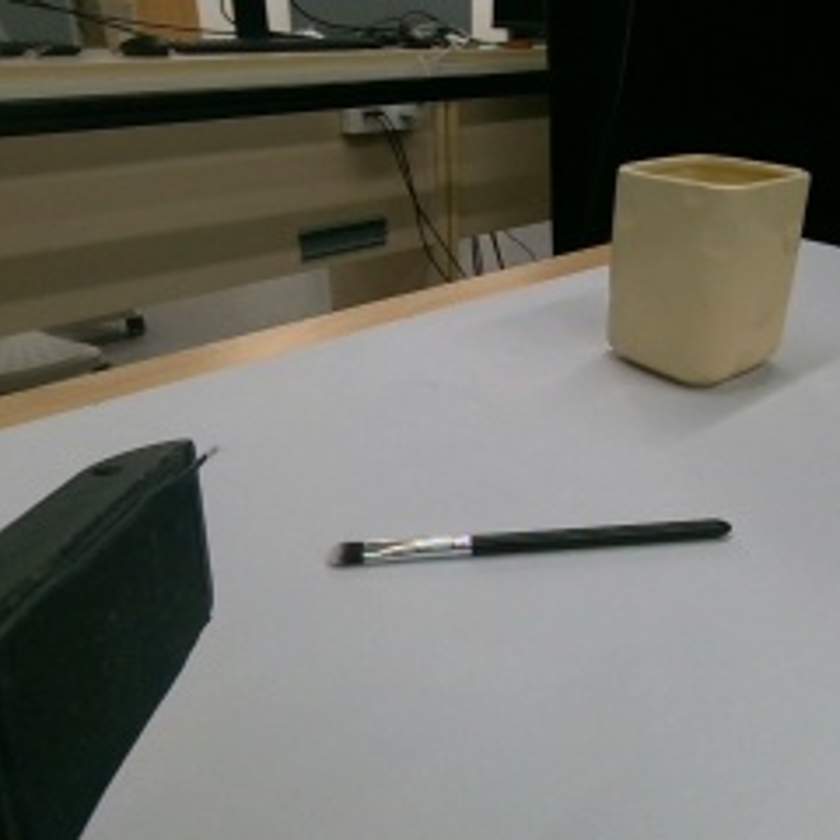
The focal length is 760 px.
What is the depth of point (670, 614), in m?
0.261
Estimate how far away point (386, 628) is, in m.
0.255
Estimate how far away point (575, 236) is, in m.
1.607
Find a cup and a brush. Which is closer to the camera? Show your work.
Cup: pixel (705, 267), depth ≈ 37.9 cm
Brush: pixel (533, 540), depth ≈ 29.1 cm
Depths: 29.1 < 37.9
Closer to the camera: brush
